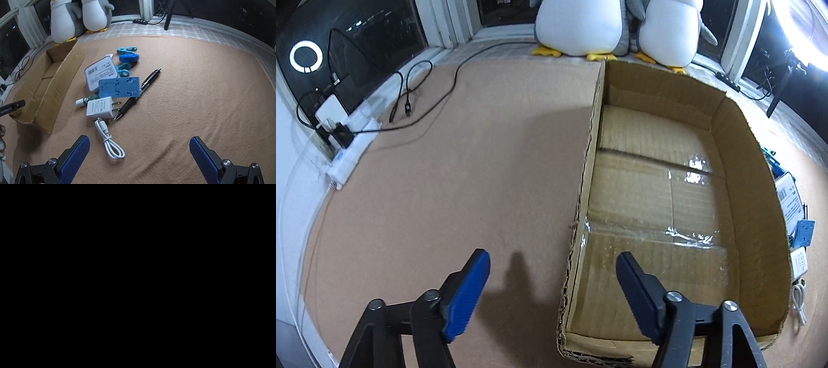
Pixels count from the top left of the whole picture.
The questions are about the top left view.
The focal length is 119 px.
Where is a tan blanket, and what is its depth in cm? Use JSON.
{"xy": [196, 93], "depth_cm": 22.0}
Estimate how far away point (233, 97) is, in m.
0.206
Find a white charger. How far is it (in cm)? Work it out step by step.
Location: (98, 109)
Edges: (102, 97), (104, 119)
Size in the image = √((104 − 102)² + (119 − 97)²) = 22 px
Actual size ≈ 3.8 cm
Distance from the camera = focal length × actual size ÷ size in the image = 119 × 3.8 ÷ 22 = 20.6 cm
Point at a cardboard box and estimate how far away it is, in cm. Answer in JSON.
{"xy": [48, 91], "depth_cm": 18.6}
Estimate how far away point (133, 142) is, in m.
0.184
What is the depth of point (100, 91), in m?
0.214
